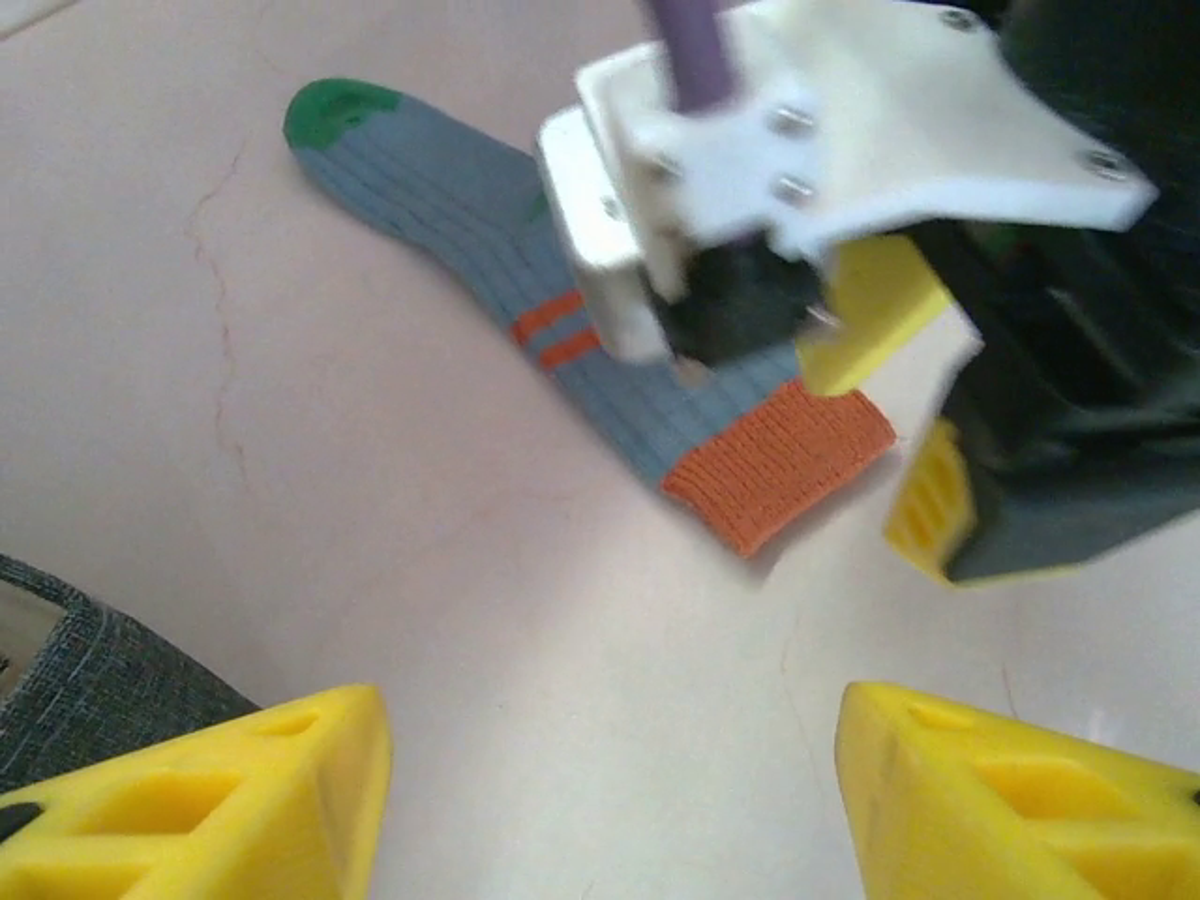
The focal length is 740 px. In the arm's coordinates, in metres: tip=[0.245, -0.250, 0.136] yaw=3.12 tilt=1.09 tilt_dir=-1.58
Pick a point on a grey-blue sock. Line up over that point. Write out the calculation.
Grey-blue sock: pixel (471, 214)
Spot straight below the gripper: (624, 859)
Gap right in the picture ≈ -0.061 m
Gap up in the picture ≈ 0.249 m
Picture right, in the arm's axes = (cos(yaw), sin(yaw)) = (cos(3.12), sin(3.12)) = (-1.000, 0.022)
Picture up, in the arm's axes = (-sin(yaw), cos(yaw)) = (-0.022, -1.000)
Move = gap right * picture right + gap up * picture up = -0.061 * (-1.000, 0.022) + 0.249 * (-0.022, -1.000) = (0.056, -0.250) m
Goal = tip + move = (0.245, -0.250) + (0.056, -0.250) = (0.301, -0.500) m
Length of the move = sqrt(0.056^2 + (-0.250)^2) = 0.256 m
Lined up to begin with (within 0.02 m)? 0.256 >= 0.02, so no
